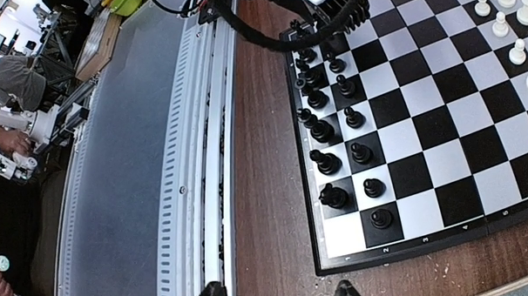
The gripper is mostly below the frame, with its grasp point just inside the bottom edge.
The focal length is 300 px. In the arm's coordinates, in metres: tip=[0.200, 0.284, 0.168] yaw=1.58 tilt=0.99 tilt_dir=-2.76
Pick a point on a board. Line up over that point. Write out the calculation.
Board: at (454, 131)
Going straight down, the gripper lands at: (374, 278)
Gap right in the picture ≈ 0.086 m
Gap up in the picture ≈ 0.101 m
Picture right, in the arm's axes = (cos(yaw), sin(yaw)) = (cos(1.58), sin(1.58)) = (-0.009, 1.000)
Picture up, in the arm's axes = (-sin(yaw), cos(yaw)) = (-1.000, -0.009)
Move = gap right × picture right + gap up × picture up = 0.086 × (-0.009, 1.000) + 0.101 × (-1.000, -0.009) = (-0.102, 0.085) m
Target = tip + move = (0.200, 0.284) + (-0.102, 0.085) = (0.098, 0.369) m
Length of the move = √((-0.102)² + 0.085²) = 0.133 m
Lined up to begin with (within 0.02 m)? 0.133 ≥ 0.02, so no
